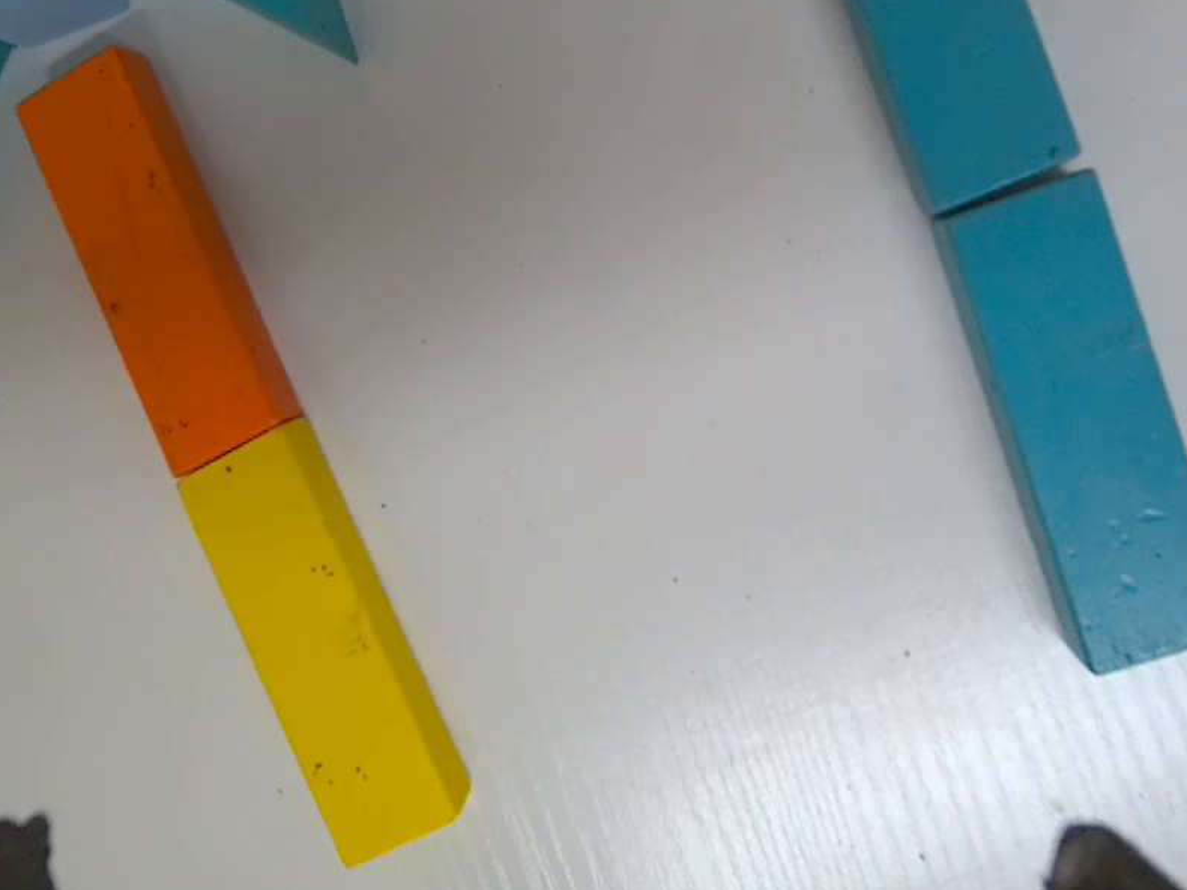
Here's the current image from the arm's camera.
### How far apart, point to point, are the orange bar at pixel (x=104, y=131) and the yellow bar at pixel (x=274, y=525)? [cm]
about 9.2 cm

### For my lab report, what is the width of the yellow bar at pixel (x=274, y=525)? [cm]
about 3.3 cm

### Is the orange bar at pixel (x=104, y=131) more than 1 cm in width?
yep

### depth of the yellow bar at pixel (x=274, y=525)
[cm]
about 22.5 cm

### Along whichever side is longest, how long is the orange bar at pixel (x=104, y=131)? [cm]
about 8.8 cm

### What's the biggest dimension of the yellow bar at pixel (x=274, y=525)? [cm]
about 9.0 cm

